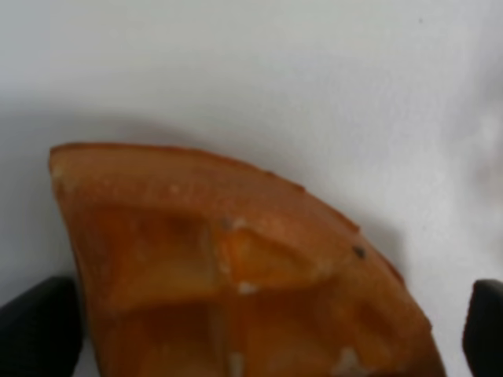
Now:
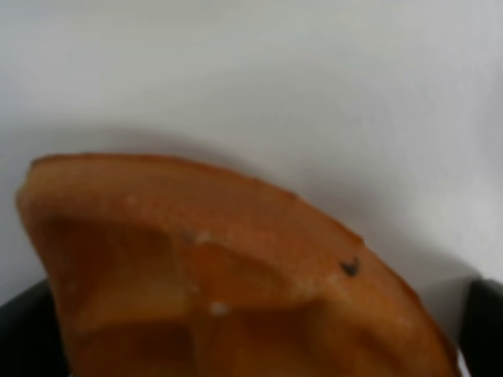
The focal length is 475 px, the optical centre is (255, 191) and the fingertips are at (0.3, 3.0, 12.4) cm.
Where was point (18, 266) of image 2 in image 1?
[20, 265]
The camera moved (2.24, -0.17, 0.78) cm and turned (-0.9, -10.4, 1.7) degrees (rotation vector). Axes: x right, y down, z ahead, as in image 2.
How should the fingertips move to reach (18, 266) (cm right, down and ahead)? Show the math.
Same point in image 1: (20, 265)
Lens distortion: small
With the camera's turn undone = (20, 265) rotated by (0.9, 10.4, -1.7) degrees = (122, 258)
Disparity in x = 122 - 18 = 104 px
Pixels from centre = 122 - 255 = -133 px
Depth = (focal length · move right - pixels from centre · move ahead) / disparity = (475 · 2.24 - (-133) · 0.78) / 104 = (1064 - (-103.74)) / 104 = 1167.74 / 104 = 11.2 cm
Right of the camera = (x - centre x) · depth / focal length = (18 - 255) · 11.2 / 475 = -5.6 cm
Down from the camera = (y - centre y) · depth / focal length = (266 - 191) · 11.2 / 475 = 1.8 cm
From the fingertips = (right, down, depth) - fingertips = (-5.6, 1.8, 11.2) - (0.3, 3.0, 12.4) = (-5.9, -1.2, -1.2) cm
Between the fingers? no
